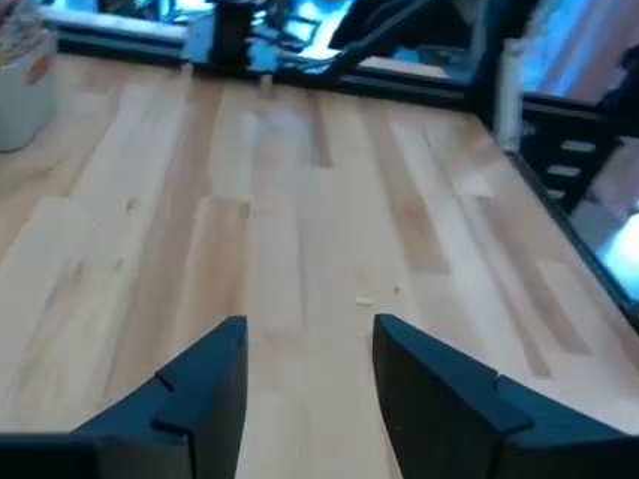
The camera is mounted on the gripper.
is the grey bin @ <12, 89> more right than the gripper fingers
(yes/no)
No.
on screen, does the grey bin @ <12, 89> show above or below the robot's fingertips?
Above.
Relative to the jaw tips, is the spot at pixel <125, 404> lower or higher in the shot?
Lower.
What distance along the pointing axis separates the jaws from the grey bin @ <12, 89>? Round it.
36 centimeters.
